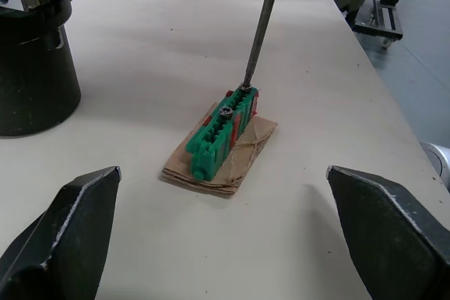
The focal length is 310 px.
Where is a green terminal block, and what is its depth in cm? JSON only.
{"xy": [210, 146], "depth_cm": 10.1}
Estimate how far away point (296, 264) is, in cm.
8.9
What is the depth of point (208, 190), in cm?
10.5
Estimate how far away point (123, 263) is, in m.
0.085
